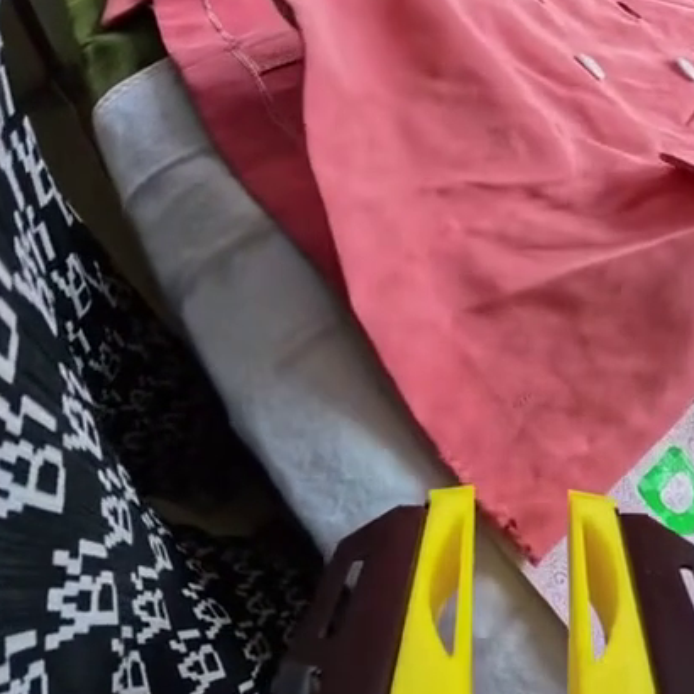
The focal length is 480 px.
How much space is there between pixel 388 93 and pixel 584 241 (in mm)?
158

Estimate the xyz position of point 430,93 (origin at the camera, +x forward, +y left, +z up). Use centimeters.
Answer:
(29.8, -4.2, 16.7)

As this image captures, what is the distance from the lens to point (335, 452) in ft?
0.760

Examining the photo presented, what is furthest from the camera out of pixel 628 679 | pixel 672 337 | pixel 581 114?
pixel 581 114

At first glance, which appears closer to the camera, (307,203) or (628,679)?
(628,679)

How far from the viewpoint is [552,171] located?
27.3 centimetres

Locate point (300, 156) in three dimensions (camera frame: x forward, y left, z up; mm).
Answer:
(294, 33, 115)

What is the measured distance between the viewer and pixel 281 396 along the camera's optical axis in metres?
0.246

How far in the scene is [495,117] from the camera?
0.942 feet

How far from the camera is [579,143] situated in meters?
0.288

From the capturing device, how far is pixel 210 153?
0.316 m

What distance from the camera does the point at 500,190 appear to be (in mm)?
273

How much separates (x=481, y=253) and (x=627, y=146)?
0.154 metres

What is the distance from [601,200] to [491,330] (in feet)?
0.383

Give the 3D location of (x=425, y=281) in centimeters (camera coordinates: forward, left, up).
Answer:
(25.6, -4.0, 3.5)

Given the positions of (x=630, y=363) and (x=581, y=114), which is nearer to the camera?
(x=630, y=363)

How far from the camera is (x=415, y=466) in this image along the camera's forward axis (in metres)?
0.226

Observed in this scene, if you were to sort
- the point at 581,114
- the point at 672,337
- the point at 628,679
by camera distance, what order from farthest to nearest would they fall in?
the point at 581,114 > the point at 672,337 > the point at 628,679

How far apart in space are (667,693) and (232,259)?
0.279m

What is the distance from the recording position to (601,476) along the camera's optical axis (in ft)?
0.661

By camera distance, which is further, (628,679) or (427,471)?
(427,471)

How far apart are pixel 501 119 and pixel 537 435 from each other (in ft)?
0.667

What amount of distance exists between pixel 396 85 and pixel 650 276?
0.203m
